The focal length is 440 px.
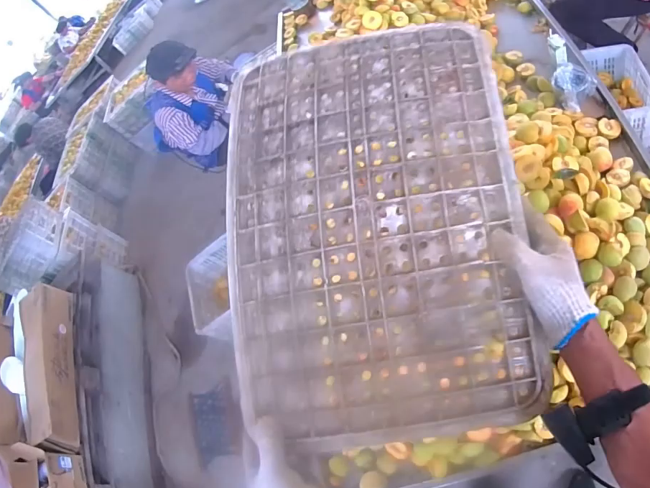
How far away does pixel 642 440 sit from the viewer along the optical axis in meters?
0.281

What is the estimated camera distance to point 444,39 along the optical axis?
52.7 cm

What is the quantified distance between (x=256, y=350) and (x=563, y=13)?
165.4 cm

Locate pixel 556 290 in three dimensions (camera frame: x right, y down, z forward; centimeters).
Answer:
(22.0, 4.2, 38.0)

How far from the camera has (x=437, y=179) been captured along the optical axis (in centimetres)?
48.0

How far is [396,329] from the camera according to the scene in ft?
1.476

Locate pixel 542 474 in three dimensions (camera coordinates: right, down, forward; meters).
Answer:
(0.533, 0.598, 0.924)

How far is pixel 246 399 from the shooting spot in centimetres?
47.5

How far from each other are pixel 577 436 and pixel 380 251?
28.1cm

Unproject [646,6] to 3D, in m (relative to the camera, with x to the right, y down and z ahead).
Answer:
(1.093, -0.995, 1.193)

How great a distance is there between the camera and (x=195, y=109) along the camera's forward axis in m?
1.774

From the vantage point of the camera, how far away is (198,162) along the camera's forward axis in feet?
7.436

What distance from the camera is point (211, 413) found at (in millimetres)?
1478

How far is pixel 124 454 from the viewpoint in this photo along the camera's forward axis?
79.97 inches
